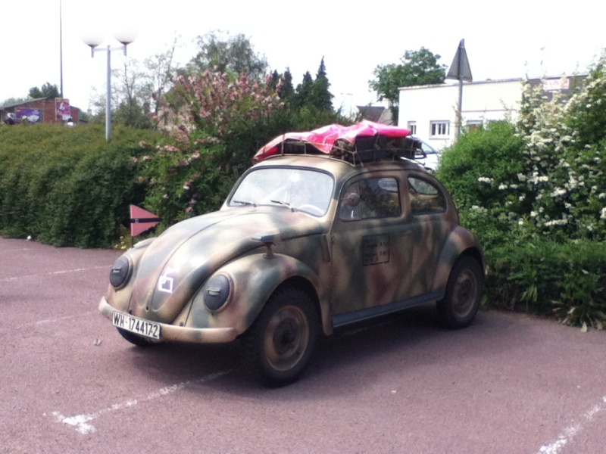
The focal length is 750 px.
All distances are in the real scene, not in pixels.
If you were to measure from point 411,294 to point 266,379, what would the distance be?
1974 millimetres

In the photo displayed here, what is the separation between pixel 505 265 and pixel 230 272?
398 cm

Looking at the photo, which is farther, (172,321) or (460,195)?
(460,195)

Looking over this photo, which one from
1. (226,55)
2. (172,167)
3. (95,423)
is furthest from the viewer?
(226,55)

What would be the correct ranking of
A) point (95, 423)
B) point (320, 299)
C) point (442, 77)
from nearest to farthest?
1. point (95, 423)
2. point (320, 299)
3. point (442, 77)

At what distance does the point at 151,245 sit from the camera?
20.8 feet

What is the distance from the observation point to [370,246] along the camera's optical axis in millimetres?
6609

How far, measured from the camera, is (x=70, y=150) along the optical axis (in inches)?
581

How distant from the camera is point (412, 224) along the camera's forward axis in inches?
280

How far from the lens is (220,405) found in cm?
540

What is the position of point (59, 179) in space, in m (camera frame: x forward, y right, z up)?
(14.18, -4.63, 0.90)

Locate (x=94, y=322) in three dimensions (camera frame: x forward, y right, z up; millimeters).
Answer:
(7809, -2184, -1003)

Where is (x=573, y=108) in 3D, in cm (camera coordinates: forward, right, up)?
(963, 350, 153)

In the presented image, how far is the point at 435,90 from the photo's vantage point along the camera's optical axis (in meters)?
43.9

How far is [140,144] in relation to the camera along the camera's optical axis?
13352 millimetres

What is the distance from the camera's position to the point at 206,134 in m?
11.7

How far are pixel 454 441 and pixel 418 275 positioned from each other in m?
2.47

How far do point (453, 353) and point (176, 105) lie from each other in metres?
7.79

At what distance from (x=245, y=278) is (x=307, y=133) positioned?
2.39 meters

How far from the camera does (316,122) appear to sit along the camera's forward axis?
11.5 m

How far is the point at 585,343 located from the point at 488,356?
3.98 feet

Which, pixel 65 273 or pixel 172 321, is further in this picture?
pixel 65 273
